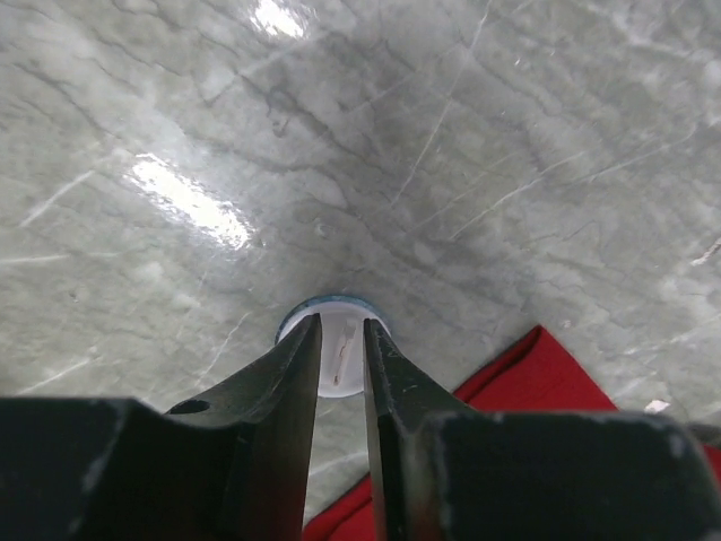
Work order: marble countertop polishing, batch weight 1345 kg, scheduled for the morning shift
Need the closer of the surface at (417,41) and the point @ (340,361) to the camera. surface at (417,41)
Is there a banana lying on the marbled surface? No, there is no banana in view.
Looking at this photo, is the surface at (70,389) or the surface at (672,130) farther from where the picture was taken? surface at (70,389)
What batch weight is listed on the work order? 1345 kg
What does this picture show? A dark two-fingered gripper is positioned over a small round white object with a blue rim on a grey marbled surface, with red fabric nearby.
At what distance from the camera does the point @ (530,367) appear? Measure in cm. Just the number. 16.9
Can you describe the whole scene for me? The camera looks down at a shiny grey marbled surface with pale veins and bright light reflections. Two dark gripper fingers reach in from the bottom edge, over a round white item with a bluish rim. A piece of red cloth lies at the lower right, partly hidden behind the gripper.
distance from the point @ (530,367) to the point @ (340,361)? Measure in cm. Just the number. 7.3
